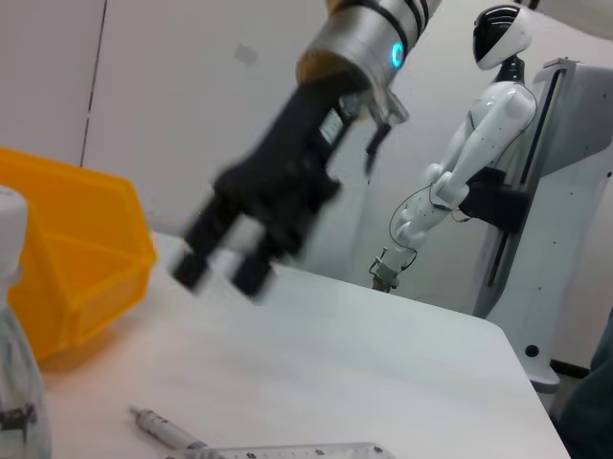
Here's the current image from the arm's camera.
What's the z-distance of the spot at <430, 226> from the camera? Answer in a sentence. -> The z-distance from the camera to the spot at <430, 226> is 1.91 m.
Give me the range from the camera to the spot at <604, 268>. Answer in a sentence. -> The camera sees the spot at <604, 268> at a depth of 2.63 m.
Nearer to camera: the spot at <121, 115>, or the spot at <96, 377>? Answer in a sentence. -> Looking at the spot at <121, 115> and the spot at <96, 377>, the camera sits closer to the spot at <96, 377>.
How far does the camera sit from the spot at <581, 220>? Answer in a sentence. -> From where the picture was taken, the spot at <581, 220> is about 1.86 m away.
Looking at this photo, what's the depth of the spot at <510, 162>? Answer in a sentence. -> From the lens, the spot at <510, 162> is about 1.94 m away.
Please tell me the depth of the spot at <375, 245> as seen from the camera. Answer in a sentence. -> The z-distance from the camera to the spot at <375, 245> is 2.57 m.
For the log: distance between the spot at <510, 162> and the spot at <604, 268>? Answer in a sentence. -> The actual distance between the spot at <510, 162> and the spot at <604, 268> is close to 1.04 m.
